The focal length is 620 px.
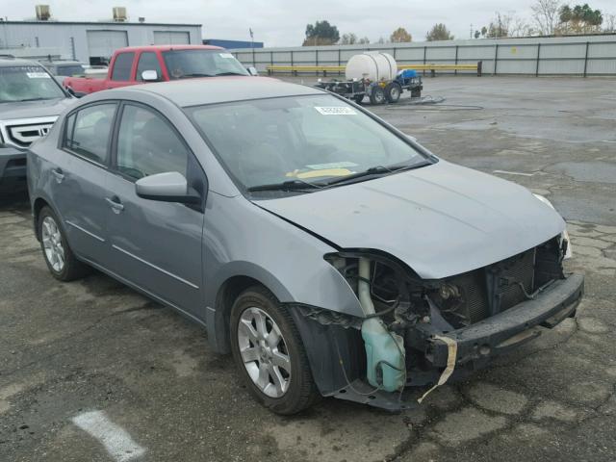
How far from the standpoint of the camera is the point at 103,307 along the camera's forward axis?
188 inches

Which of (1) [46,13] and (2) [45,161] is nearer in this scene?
(2) [45,161]

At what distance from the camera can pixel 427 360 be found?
9.26 ft

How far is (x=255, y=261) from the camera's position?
10.1 ft

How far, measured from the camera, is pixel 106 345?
163 inches

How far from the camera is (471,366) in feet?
9.37

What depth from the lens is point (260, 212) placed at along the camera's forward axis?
3191 mm

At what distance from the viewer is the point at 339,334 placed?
2871 mm

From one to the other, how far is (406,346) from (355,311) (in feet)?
0.98

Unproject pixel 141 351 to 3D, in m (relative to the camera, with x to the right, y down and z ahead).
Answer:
(-1.09, 0.79, 4.02)

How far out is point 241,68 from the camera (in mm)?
12258

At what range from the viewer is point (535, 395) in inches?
131

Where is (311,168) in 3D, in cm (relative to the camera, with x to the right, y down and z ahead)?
(2, -37, 372)

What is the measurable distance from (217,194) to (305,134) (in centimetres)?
89

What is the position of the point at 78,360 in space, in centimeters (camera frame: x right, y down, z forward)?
(-146, 83, 394)

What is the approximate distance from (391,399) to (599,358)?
1570 mm

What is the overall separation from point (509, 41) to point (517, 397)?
124 ft

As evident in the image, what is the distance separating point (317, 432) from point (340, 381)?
14.1 inches

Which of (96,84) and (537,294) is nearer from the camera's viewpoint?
(537,294)

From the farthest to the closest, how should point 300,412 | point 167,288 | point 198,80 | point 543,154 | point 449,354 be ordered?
point 543,154 → point 198,80 → point 167,288 → point 300,412 → point 449,354

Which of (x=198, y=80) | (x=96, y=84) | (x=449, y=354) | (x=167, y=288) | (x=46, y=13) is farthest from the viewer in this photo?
(x=46, y=13)

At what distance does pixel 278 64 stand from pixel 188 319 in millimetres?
47140

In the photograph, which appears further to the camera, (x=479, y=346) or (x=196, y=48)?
(x=196, y=48)
